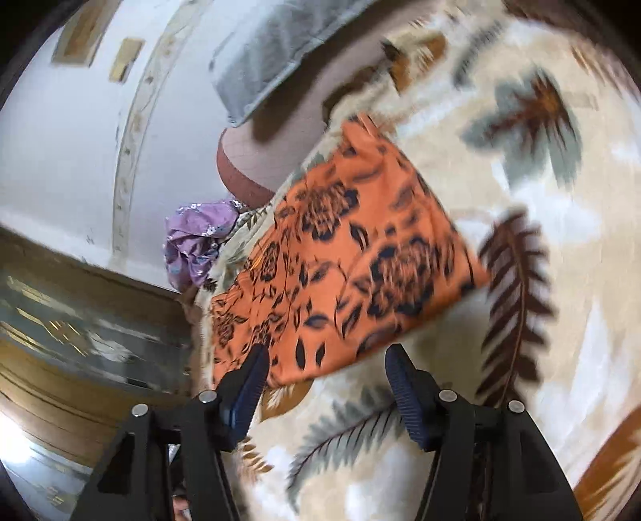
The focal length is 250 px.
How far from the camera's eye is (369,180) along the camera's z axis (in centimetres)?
21.9

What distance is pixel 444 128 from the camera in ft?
0.57

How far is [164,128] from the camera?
586 millimetres

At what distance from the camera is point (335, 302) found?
211 millimetres

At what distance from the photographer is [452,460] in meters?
0.04

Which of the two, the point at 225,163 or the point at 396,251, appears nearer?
the point at 396,251

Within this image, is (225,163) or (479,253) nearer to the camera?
(479,253)

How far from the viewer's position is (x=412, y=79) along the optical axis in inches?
9.54

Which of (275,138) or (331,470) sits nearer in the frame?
(331,470)

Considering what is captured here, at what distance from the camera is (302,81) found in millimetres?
345

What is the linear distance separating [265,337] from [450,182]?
0.26 metres

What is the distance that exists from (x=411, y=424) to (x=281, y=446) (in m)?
0.23

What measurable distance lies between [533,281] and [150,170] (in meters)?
1.07

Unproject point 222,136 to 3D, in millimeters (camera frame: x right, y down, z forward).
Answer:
(-267, -378, 524)

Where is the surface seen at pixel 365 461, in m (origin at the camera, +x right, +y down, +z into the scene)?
(0.031, 0.135, 0.147)

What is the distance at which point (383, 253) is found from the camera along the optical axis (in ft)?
0.62

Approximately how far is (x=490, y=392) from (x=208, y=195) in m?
0.99
